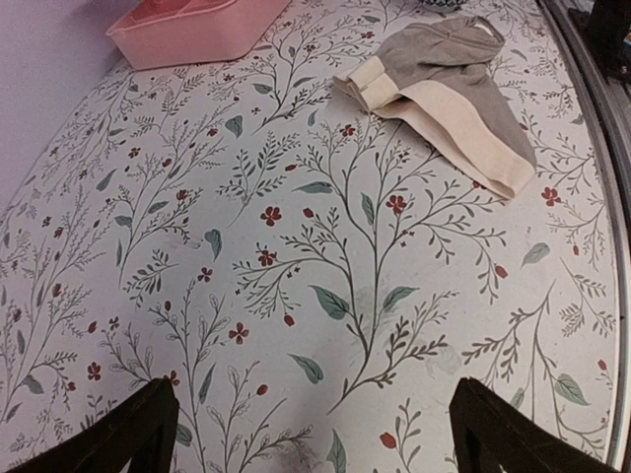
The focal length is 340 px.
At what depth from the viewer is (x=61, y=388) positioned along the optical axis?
21.4 centimetres

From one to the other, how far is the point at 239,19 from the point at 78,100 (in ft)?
1.056

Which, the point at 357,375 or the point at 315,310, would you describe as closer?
the point at 357,375

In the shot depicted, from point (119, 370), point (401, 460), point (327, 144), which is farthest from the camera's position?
point (327, 144)

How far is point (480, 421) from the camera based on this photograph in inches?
2.89

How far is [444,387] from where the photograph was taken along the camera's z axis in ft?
0.585

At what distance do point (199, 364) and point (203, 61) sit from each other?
0.377 m

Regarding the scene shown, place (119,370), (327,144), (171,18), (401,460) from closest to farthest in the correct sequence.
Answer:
(401,460)
(119,370)
(327,144)
(171,18)

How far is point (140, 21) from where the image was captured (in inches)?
16.29

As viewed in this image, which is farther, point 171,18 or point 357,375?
point 171,18

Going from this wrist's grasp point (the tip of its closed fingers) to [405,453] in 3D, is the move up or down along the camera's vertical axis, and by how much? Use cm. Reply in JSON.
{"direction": "down", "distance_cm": 7.8}

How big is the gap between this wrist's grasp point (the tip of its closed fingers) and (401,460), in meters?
0.119

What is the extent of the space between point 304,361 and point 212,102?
0.292m

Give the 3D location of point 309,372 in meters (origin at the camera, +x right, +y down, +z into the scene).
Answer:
(-0.002, 0.088, 0.198)

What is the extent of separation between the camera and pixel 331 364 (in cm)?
19.8

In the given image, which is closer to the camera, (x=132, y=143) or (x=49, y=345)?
(x=49, y=345)

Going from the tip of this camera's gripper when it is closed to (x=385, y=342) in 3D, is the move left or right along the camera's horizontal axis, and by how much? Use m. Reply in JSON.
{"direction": "right", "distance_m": 0.045}

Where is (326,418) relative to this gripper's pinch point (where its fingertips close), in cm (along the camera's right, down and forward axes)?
(0.8, 6.1, 8.9)

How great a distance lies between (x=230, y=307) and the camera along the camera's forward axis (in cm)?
22.8

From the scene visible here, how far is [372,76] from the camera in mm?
274

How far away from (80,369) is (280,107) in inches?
12.12

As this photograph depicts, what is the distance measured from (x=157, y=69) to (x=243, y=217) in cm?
33.5

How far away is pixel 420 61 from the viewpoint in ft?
0.937

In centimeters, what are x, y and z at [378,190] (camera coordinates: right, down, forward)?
(5.0, -3.2, 25.4)

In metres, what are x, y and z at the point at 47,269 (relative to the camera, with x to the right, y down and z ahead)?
(-0.282, 0.039, 0.280)

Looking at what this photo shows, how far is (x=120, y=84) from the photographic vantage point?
433 millimetres

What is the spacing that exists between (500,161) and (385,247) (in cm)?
12.1
